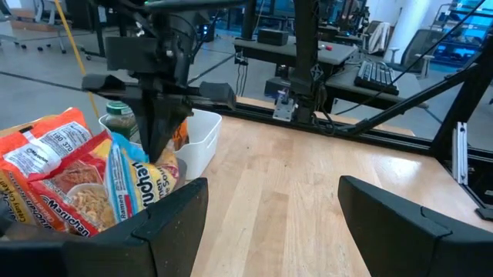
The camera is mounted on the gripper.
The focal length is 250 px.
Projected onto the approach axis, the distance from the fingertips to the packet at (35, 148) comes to 16 cm.
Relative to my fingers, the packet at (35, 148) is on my left.
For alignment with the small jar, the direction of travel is left.
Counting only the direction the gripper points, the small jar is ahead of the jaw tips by 31 cm.
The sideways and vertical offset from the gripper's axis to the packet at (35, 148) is 25 cm left and 5 cm down.
